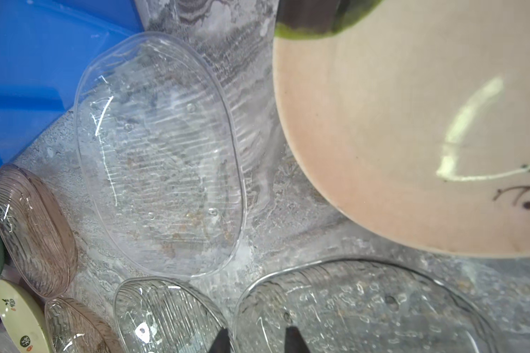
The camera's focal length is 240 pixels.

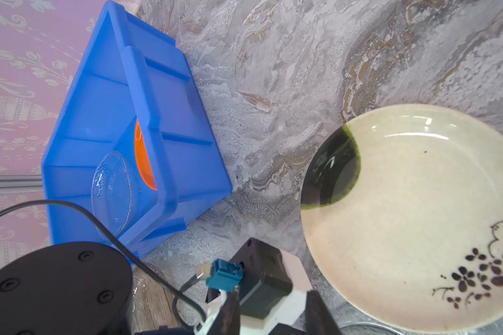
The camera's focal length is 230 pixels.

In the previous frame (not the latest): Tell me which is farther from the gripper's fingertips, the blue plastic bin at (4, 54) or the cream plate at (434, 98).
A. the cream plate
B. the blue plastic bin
B. the blue plastic bin
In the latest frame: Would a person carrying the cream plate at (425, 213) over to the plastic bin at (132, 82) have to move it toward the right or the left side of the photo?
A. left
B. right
A. left
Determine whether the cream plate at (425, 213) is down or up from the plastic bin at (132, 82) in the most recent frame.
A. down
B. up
A. down
